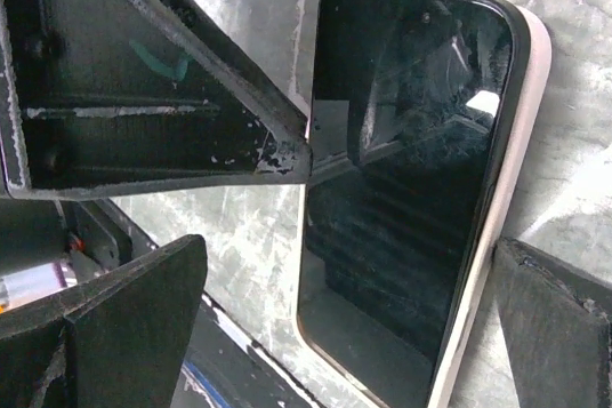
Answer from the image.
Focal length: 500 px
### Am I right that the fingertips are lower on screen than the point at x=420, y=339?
no

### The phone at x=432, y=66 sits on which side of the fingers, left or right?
right

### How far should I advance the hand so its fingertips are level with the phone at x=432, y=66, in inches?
1.1

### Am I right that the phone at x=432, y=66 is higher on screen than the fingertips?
yes

